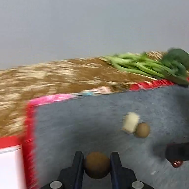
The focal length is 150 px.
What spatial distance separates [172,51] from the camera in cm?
29.1

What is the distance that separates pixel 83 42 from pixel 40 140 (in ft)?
0.79

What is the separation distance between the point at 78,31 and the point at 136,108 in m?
0.21

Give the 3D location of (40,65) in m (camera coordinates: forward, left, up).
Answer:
(0.333, 0.124, 0.071)

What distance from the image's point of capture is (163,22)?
341mm

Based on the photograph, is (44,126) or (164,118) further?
(164,118)

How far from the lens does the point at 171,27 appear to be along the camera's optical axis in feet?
1.16

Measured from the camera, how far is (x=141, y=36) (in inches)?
14.22

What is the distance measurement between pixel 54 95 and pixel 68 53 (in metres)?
0.14

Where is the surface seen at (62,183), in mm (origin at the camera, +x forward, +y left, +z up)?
(74, 19, -50)

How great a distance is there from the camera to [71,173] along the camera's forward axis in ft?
0.29

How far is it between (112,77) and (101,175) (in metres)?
0.23

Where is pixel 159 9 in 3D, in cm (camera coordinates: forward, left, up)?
(31.3, -15.7, 22.0)

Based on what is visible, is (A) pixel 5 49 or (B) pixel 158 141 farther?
(A) pixel 5 49

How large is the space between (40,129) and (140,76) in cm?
21.8

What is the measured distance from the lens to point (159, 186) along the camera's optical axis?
0.517 feet

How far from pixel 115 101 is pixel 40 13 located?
23.2 centimetres

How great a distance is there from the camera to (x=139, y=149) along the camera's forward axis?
19.6 centimetres

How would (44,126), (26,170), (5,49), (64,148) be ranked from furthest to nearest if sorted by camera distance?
(5,49), (44,126), (64,148), (26,170)

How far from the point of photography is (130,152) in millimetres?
193

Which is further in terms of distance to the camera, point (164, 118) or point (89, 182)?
point (164, 118)

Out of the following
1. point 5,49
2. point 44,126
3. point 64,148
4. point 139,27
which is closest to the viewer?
point 64,148

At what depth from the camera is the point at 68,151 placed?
0.19 metres
